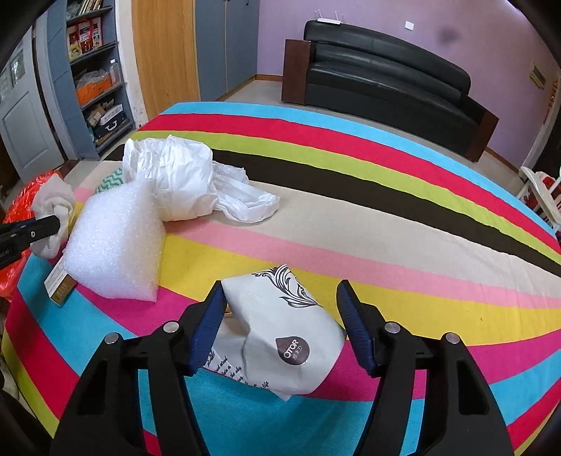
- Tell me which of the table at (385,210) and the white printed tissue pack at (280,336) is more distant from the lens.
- The table.
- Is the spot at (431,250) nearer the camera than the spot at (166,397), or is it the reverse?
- The spot at (166,397).
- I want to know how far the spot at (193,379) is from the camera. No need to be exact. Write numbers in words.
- One hundred four millimetres.
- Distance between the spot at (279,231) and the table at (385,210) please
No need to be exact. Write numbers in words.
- One hundred thirteen millimetres.
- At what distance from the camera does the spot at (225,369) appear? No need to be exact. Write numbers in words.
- Ninety millimetres.
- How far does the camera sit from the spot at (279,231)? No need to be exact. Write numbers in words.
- One hundred seventy-eight millimetres.
